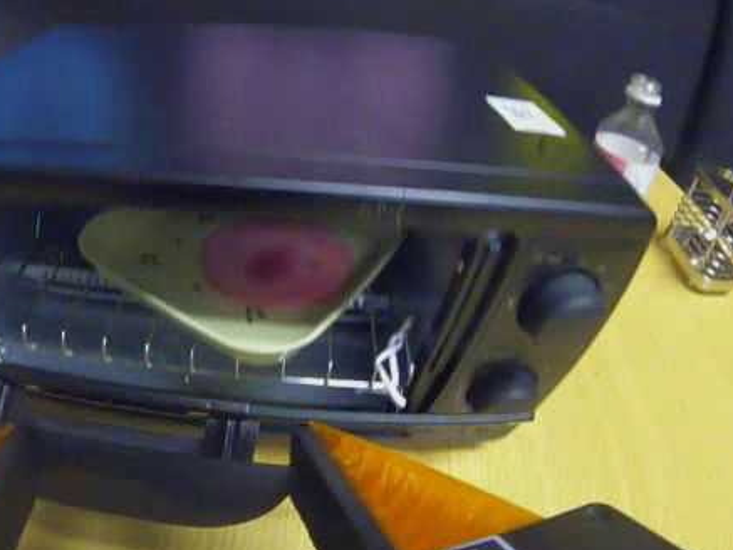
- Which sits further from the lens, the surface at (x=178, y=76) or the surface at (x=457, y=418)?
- From the camera's viewpoint, the farther of the surface at (x=457, y=418) and the surface at (x=178, y=76) is the surface at (x=457, y=418).
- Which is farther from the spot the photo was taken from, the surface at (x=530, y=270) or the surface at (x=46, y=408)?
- Of the two, the surface at (x=530, y=270) and the surface at (x=46, y=408), the farther is the surface at (x=46, y=408).
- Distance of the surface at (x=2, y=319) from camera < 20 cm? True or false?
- false
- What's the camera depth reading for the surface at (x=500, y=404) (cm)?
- Along the camera's viewing axis, the surface at (x=500, y=404) is 25.2 cm out.
